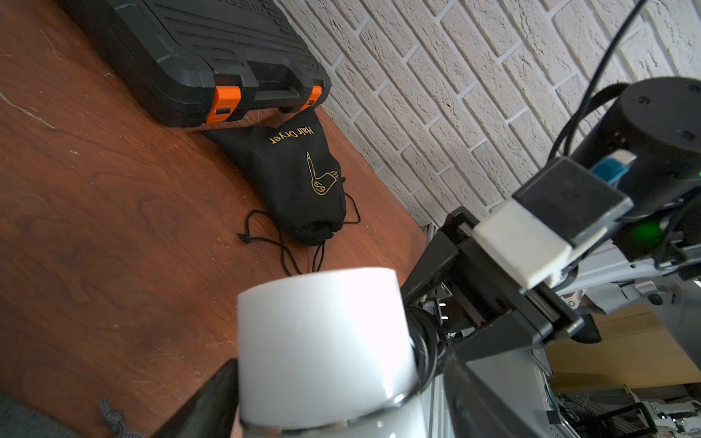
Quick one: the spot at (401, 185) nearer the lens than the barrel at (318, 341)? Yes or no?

No

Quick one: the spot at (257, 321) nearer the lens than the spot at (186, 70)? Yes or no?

Yes

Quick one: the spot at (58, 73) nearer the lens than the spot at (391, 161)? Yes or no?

Yes

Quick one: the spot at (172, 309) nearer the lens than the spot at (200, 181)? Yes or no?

Yes

